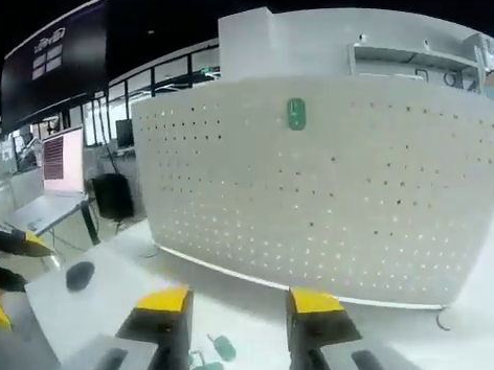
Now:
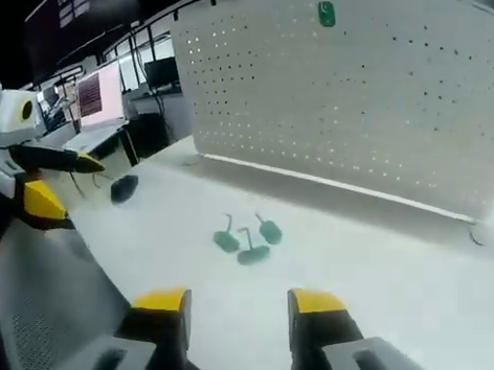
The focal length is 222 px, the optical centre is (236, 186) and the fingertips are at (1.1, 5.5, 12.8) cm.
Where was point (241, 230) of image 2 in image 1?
[194, 352]
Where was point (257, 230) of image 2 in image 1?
[211, 346]
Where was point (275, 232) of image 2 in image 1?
[229, 349]
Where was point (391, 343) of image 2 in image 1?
out of view
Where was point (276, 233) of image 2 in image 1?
[230, 350]
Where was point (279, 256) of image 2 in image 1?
out of view
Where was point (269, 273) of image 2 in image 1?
out of view
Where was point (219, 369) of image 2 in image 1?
out of view
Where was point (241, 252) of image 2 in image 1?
[195, 367]
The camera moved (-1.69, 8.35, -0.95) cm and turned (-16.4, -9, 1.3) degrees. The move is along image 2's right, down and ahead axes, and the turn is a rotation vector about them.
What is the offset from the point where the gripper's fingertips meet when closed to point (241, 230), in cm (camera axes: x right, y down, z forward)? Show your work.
Match in image 1: (194, 352)
Lens distortion: too large to triangulate
Estimated depth ~ 34.5 cm
Right of the camera ~ 0.9 cm
Down from the camera ~ 7.0 cm
From the fingertips = (right, down, depth) - fingertips = (0.9, 7.0, 34.5) - (1.1, 5.5, 12.8) = (-0.2, 1.5, 21.7) cm
Is that point where the fingertips would close? no
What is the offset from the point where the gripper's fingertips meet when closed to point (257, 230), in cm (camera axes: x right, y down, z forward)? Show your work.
Match in image 1: (211, 346)
Lens distortion: too large to triangulate
Estimated depth ~ 34.2 cm
Right of the camera ~ 3.4 cm
Down from the camera ~ 6.9 cm
From the fingertips = (right, down, depth) - fingertips = (3.4, 6.9, 34.2) - (1.1, 5.5, 12.8) = (2.3, 1.4, 21.4) cm
Is that point where the fingertips would close? no
